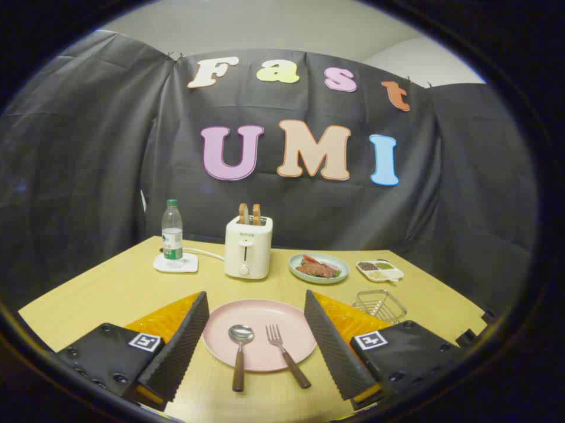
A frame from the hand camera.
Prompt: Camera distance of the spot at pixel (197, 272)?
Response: 0.483 m.

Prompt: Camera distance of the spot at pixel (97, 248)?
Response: 0.538 m.

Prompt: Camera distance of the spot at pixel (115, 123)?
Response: 0.533 m.

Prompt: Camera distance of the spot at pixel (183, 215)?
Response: 0.835 m.

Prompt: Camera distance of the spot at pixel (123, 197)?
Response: 0.654 m.

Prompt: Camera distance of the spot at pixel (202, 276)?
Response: 0.467 m.

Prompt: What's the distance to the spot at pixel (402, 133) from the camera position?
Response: 0.845 m.

